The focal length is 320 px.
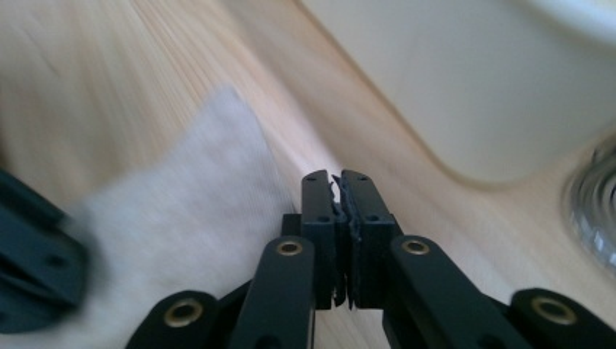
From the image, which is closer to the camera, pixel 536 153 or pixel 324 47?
pixel 536 153

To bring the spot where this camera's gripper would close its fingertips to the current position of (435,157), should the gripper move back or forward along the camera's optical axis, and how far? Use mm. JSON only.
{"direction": "forward", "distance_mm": 27}

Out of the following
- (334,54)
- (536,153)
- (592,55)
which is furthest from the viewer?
(334,54)

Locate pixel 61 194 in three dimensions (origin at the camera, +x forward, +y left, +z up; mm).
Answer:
(127, 100, -8)

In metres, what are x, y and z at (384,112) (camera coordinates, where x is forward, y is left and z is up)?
(0.152, -0.037, 0.030)

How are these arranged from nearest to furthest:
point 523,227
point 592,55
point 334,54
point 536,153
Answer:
point 592,55, point 536,153, point 523,227, point 334,54

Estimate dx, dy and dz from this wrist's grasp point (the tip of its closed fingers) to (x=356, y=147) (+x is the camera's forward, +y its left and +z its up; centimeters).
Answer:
(3.0, -1.3, 1.9)

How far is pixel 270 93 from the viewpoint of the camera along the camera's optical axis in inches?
6.18

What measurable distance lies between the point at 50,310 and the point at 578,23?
0.141 meters

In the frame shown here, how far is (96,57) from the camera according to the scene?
0.167 meters

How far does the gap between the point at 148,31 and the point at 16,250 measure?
145mm

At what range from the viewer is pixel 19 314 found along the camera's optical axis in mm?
75

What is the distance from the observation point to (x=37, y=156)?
13.6 cm

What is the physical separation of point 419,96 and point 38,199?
131 millimetres

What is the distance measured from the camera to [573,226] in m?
0.126

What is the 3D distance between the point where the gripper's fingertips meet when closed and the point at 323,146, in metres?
0.036

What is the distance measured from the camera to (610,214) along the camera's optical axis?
12.4cm

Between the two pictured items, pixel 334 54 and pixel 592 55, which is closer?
pixel 592 55

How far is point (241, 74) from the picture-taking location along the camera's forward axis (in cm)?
16.3

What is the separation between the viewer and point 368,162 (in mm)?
139

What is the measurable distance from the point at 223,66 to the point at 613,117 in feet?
0.514

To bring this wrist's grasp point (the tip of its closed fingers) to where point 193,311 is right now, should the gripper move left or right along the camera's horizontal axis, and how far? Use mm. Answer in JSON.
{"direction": "left", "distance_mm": 28}

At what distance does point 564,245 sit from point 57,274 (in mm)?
169

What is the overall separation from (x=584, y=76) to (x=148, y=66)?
0.177 metres

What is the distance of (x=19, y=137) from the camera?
0.462ft

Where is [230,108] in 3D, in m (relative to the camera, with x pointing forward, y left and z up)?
(0.141, 0.035, 0.030)
